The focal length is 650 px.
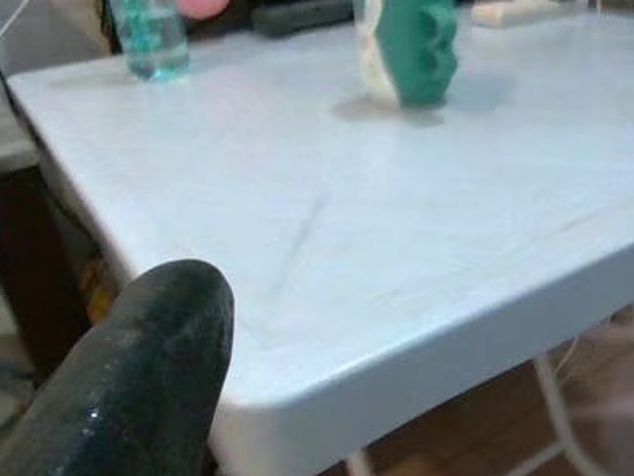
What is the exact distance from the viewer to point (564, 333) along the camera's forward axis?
0.983ft

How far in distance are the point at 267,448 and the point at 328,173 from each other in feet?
0.757

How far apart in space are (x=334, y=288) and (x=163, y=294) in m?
0.221

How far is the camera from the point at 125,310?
83 mm

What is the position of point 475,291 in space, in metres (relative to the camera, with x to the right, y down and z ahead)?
(0.072, 0.024, 0.287)

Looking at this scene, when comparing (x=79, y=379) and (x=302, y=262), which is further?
(x=302, y=262)

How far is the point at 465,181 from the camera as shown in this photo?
39.7 centimetres

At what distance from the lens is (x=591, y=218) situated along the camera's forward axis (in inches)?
13.12

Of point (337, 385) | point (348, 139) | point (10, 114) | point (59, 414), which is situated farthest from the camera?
point (10, 114)

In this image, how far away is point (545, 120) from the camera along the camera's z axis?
1.574ft

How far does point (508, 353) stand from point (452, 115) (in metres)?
0.272

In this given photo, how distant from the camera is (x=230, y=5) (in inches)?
36.69

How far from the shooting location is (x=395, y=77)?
1.661 feet

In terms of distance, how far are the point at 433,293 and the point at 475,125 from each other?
9.31 inches

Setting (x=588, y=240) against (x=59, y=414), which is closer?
(x=59, y=414)

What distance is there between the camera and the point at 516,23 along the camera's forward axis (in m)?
0.819

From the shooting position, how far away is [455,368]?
27.3cm

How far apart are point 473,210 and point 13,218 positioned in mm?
385

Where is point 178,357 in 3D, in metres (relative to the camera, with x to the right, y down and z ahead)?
(-0.016, 0.014, 0.079)

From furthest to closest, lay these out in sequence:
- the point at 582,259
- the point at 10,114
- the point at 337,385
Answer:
the point at 10,114
the point at 582,259
the point at 337,385

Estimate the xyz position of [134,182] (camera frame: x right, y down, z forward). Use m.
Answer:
(-0.123, -0.038, 0.464)
